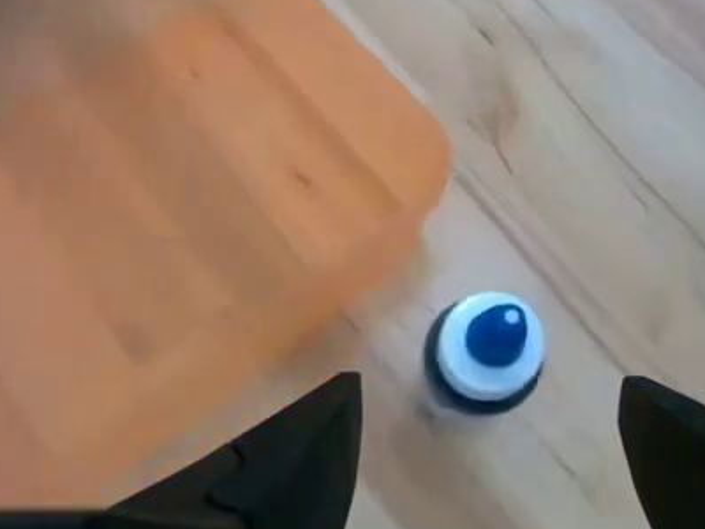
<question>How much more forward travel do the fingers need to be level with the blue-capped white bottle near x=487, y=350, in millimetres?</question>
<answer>The remaining forward travel before the fingers are even with the blue-capped white bottle near x=487, y=350 is 35 millimetres.</answer>
